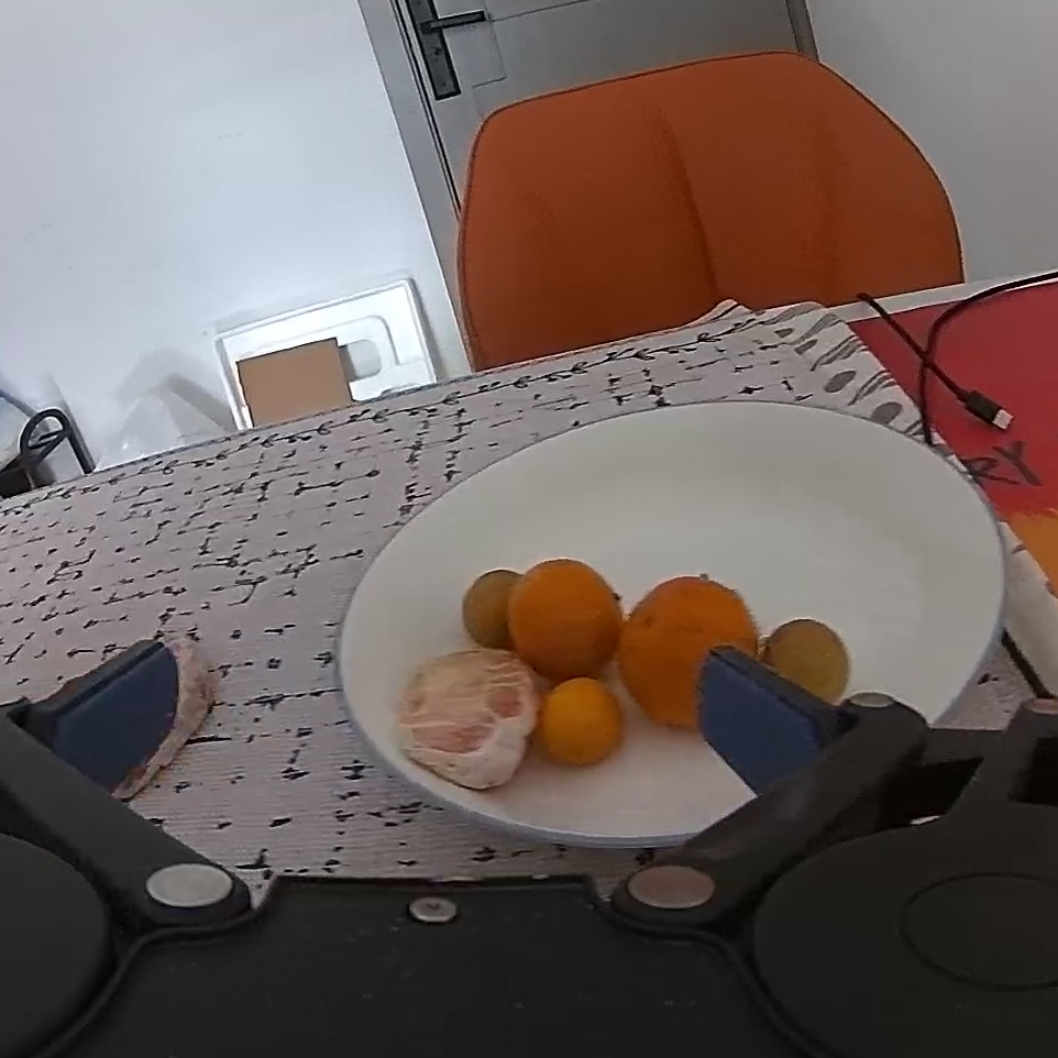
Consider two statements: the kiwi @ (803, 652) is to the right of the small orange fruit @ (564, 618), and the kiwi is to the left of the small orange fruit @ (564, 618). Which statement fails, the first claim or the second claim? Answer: the second claim
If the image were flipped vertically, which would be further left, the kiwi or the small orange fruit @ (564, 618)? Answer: the small orange fruit
